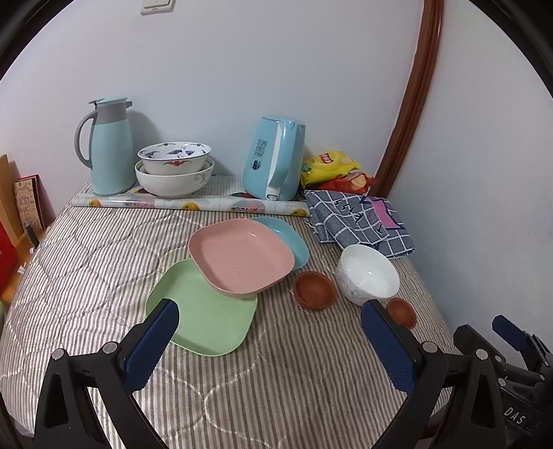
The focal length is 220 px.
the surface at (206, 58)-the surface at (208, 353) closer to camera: surface at (208, 353)
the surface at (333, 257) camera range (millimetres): 438
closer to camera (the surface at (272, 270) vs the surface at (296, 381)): surface at (296, 381)
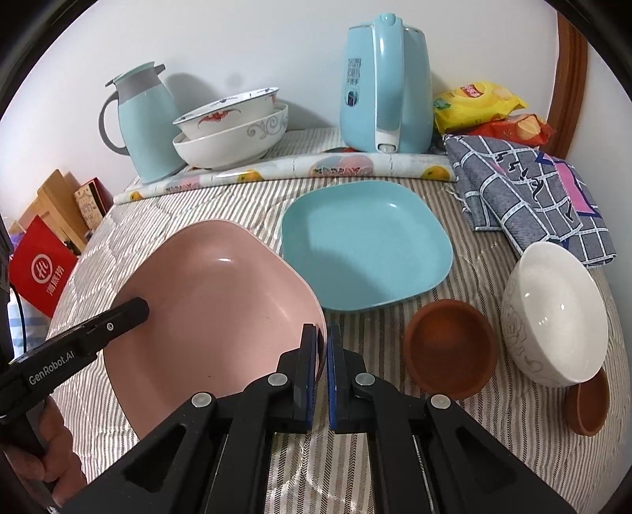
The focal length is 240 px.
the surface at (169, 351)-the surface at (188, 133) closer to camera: surface at (169, 351)
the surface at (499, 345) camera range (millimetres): 158
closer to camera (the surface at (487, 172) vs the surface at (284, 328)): surface at (284, 328)
